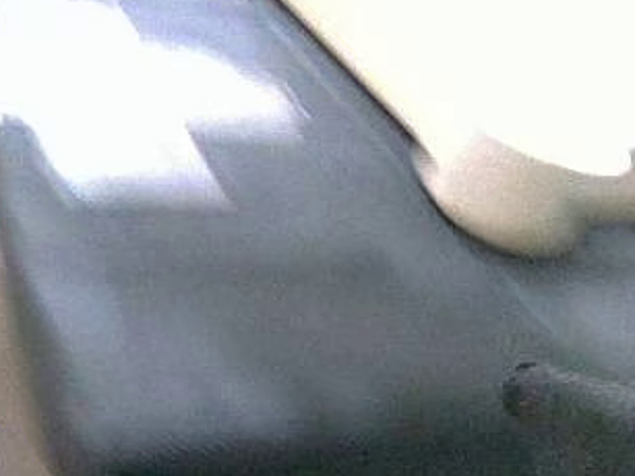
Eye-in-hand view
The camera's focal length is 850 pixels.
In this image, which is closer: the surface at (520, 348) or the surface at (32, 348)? The surface at (32, 348).
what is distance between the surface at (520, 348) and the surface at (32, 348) 0.137 m.
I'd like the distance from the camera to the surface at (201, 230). 0.251 m.
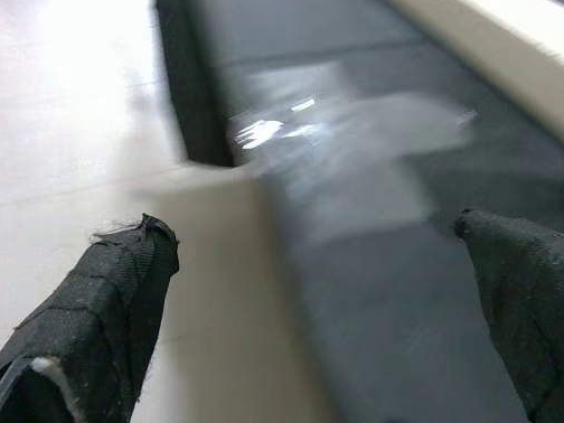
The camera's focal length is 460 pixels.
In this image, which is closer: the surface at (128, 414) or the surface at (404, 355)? The surface at (128, 414).
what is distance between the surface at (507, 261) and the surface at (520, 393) 0.023 m.
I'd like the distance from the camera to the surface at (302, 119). 0.297 m.
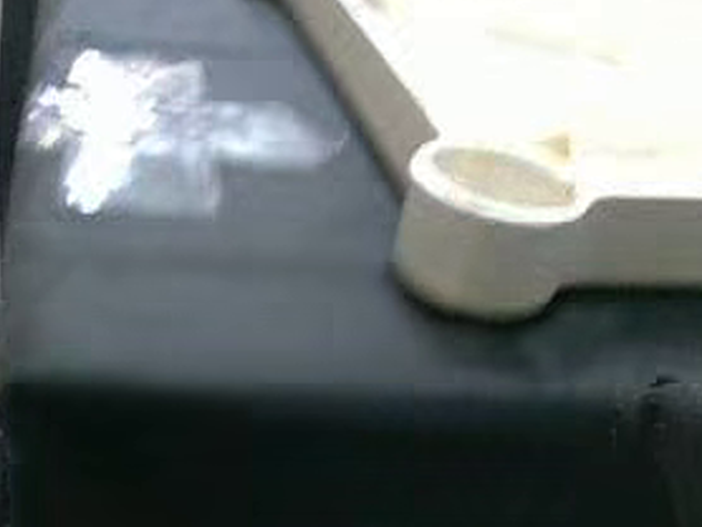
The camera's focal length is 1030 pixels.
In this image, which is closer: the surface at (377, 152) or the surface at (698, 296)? The surface at (698, 296).
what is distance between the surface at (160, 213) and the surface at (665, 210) 0.171 m.
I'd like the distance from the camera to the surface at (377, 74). 0.446 m.
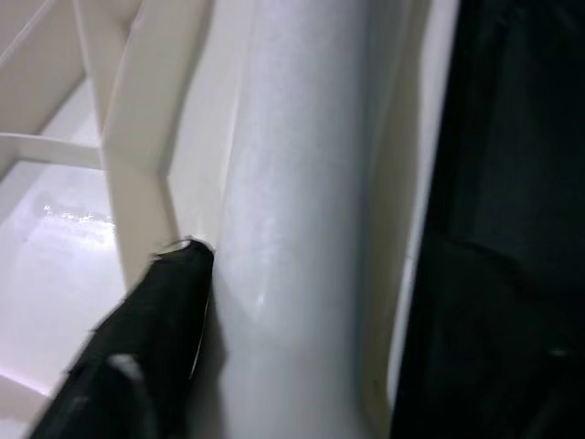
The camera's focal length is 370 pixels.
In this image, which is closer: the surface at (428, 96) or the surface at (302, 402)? The surface at (302, 402).
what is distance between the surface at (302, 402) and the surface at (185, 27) 0.179 m.
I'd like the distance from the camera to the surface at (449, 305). 0.078 m.
